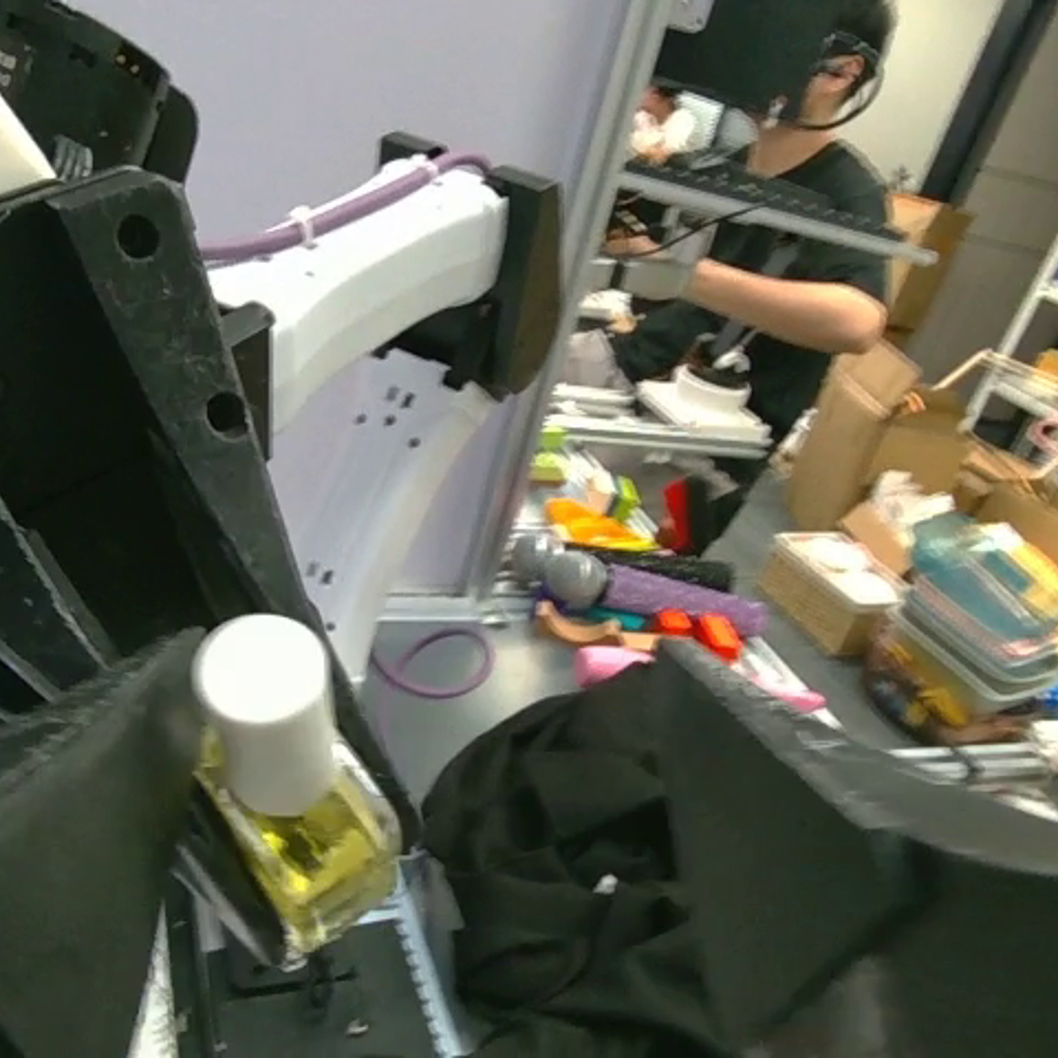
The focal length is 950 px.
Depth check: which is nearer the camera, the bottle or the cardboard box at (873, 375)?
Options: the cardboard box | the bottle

the bottle

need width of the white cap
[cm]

1.5cm

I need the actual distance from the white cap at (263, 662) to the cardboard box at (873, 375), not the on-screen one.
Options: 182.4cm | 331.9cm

331.9cm

